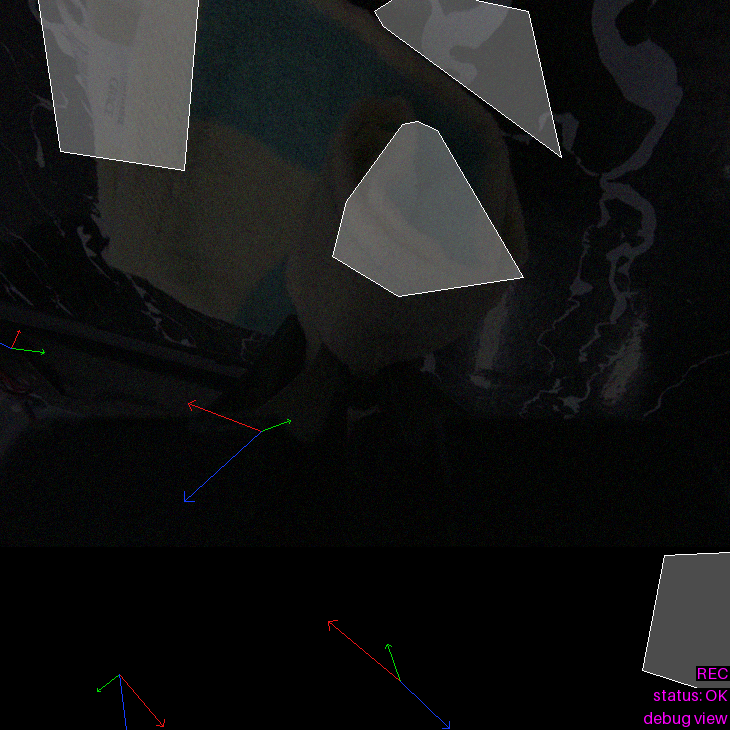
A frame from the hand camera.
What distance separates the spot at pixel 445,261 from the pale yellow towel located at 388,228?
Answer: My estimate is 1.4 centimeters.
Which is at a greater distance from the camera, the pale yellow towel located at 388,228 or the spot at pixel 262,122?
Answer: Farther: the spot at pixel 262,122
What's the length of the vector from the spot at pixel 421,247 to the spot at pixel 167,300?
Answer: I'd say 19.3 centimeters.
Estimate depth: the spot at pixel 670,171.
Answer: Roughly 11.9 centimeters.
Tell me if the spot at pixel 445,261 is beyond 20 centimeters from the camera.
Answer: No.
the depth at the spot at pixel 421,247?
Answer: That's 9.2 centimeters.
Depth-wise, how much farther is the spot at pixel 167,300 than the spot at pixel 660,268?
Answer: Roughly 10.2 centimeters farther from the camera.
